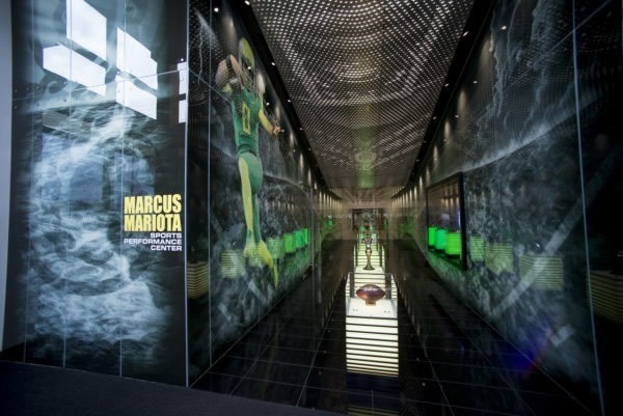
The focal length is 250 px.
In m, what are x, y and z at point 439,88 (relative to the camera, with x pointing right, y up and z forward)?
(2.46, 2.29, 4.85)

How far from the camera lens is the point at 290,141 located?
6066 millimetres

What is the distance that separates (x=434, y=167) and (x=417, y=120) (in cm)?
151

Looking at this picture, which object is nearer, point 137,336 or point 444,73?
point 137,336

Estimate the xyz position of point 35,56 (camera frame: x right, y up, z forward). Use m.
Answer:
(-3.07, 1.69, 2.82)

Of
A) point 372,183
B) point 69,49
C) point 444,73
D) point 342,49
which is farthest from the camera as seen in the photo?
point 372,183

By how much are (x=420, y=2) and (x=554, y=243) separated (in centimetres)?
291

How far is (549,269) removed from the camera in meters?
2.25

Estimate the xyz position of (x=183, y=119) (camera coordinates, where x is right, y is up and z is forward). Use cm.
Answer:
(-114, 79, 226)

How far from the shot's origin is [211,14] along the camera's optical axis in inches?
107

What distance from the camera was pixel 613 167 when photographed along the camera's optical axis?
1.63 m

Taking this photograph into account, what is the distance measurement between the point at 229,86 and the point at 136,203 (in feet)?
5.67

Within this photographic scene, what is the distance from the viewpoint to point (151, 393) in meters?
2.09

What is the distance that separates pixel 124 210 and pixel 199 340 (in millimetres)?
1415

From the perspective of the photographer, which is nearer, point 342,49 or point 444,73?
point 342,49

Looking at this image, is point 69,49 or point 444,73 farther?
point 444,73

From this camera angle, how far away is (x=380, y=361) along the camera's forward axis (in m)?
2.57

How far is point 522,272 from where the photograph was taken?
8.71ft

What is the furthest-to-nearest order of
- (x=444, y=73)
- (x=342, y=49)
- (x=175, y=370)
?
(x=444, y=73) → (x=342, y=49) → (x=175, y=370)

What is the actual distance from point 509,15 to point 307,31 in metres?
2.32

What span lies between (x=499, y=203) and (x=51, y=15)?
5.52 metres

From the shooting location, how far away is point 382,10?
9.93 ft

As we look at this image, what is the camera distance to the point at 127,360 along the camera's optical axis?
7.59 feet
